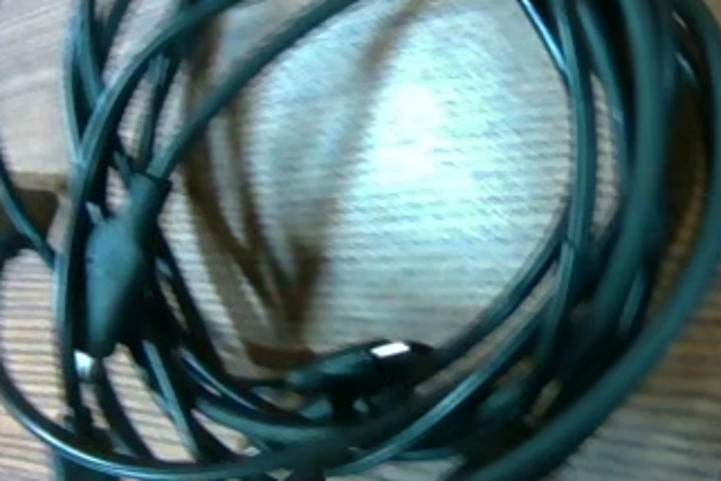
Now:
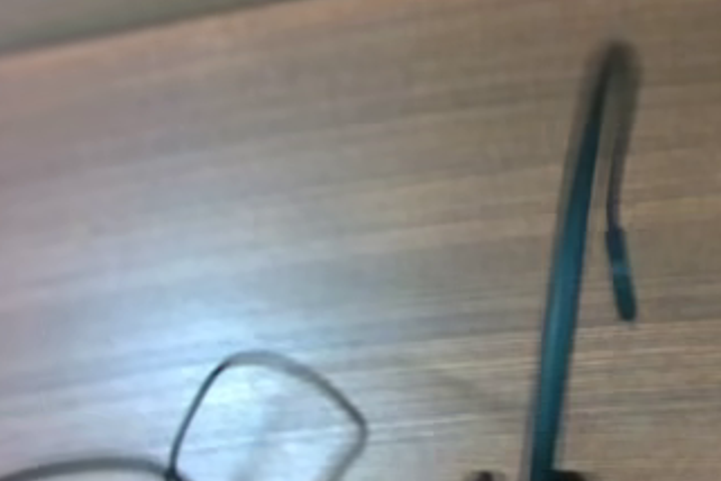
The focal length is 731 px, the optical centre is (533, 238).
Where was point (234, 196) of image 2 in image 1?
out of view
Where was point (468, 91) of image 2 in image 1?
out of view
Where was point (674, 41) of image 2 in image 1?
out of view
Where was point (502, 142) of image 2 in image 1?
out of view
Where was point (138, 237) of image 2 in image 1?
out of view
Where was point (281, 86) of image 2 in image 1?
out of view
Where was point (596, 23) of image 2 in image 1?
out of view
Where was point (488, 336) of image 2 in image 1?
out of view
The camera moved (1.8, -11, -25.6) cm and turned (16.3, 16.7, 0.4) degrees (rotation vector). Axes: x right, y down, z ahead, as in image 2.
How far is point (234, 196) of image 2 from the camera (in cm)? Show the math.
Same point in image 1: out of view, so can't triangulate
Depth ≈ 44.3 cm
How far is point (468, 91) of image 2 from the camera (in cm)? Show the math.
Same point in image 1: out of view, so can't triangulate
Depth ≈ 43.1 cm
